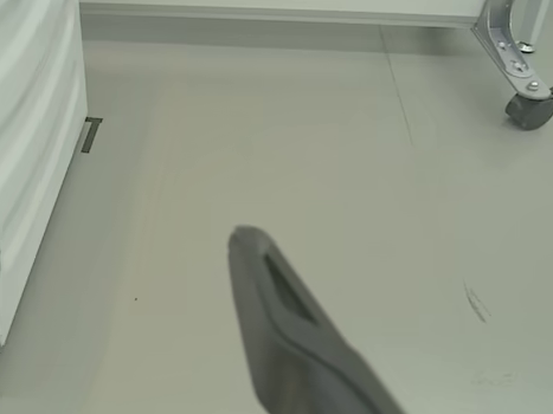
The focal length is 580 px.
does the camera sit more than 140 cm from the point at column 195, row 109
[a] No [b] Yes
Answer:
a
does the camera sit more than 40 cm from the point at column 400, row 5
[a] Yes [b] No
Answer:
a
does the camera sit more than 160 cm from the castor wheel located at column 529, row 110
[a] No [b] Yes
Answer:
a
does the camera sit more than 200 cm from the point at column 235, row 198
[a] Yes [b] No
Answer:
b
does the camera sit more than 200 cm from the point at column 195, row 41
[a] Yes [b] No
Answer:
b
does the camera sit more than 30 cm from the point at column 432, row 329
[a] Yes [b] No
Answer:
a
